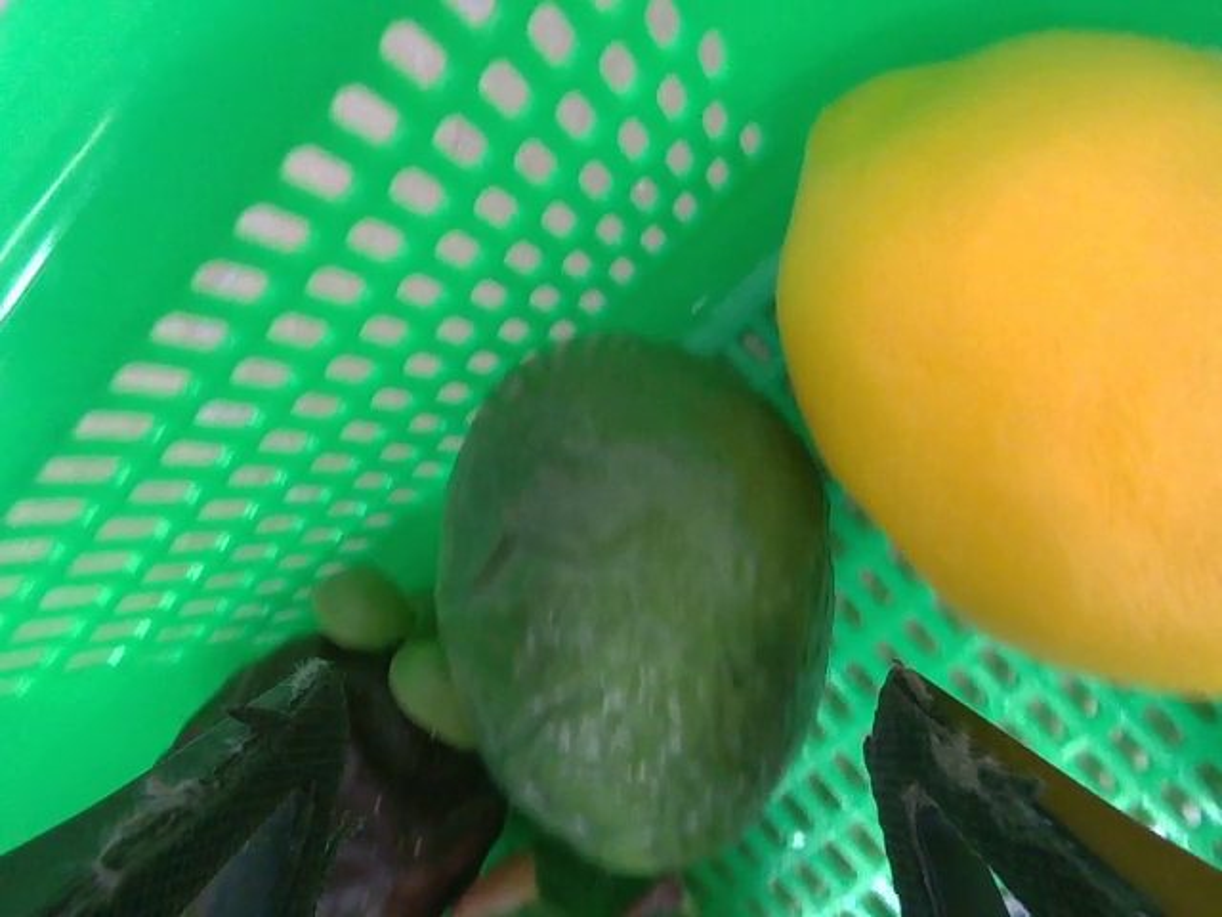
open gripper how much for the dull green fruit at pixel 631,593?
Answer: 0.056 metres
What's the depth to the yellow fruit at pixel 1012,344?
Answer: 0.079 metres
